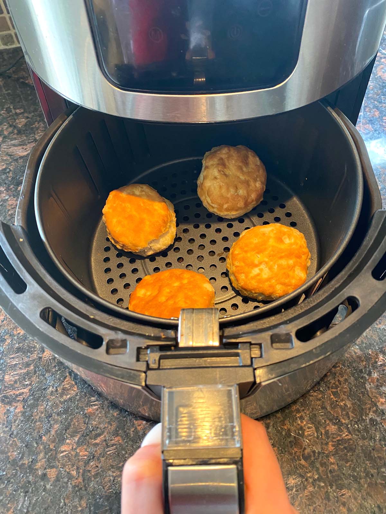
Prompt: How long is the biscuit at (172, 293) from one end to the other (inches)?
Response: 2.3

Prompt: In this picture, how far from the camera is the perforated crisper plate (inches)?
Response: 16.2

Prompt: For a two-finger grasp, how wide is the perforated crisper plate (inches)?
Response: 7.4

